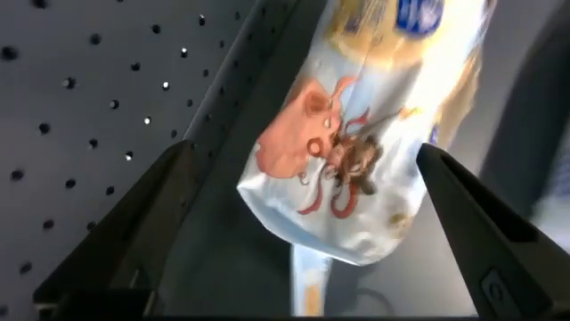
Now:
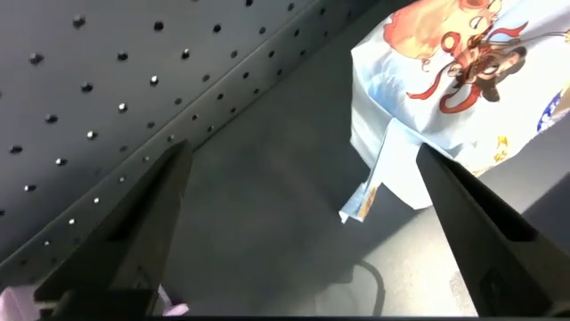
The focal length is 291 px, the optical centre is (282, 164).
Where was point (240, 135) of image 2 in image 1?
[212, 199]
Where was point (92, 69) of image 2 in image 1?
[47, 207]
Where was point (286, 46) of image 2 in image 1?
[219, 106]
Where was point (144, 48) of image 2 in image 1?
[88, 167]
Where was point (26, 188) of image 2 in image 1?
out of view
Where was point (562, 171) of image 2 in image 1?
[498, 110]
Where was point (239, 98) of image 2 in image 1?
[197, 167]
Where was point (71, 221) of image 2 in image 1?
out of view
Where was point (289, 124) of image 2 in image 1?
hidden
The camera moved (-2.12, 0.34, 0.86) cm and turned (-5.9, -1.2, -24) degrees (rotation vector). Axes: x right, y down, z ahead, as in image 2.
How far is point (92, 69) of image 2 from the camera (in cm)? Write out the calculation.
In image 1: (47, 207)
Lens distortion: small
Without the rotation = (47, 207) rotated by (5.9, 1.2, 24) degrees = (64, 80)
Shift in x = 64 - 92 = -28 px
Pixels from centre = 64 - 282 = -218 px
Depth = (focal length * move right - pixels from centre * move ahead) / shift = (291 * (-2.12) - (-218) * 0.86) / (-28) = (-616.92 - (-187.48)) / (-28) = -429.44 / (-28) = 15.3 cm
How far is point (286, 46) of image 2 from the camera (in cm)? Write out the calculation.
In image 1: (219, 106)
Lens distortion: small
Without the rotation = (219, 106) rotated by (5.9, 1.2, 24) degrees = (259, 55)
Shift in x = 259 - 286 = -27 px
Pixels from centre = 259 - 282 = -23 px
Depth = (focal length * move right - pixels from centre * move ahead) / shift = (291 * (-2.12) - (-23) * 0.86) / (-27) = (-616.92 - (-19.78)) / (-27) = -597.14 / (-27) = 22.1 cm
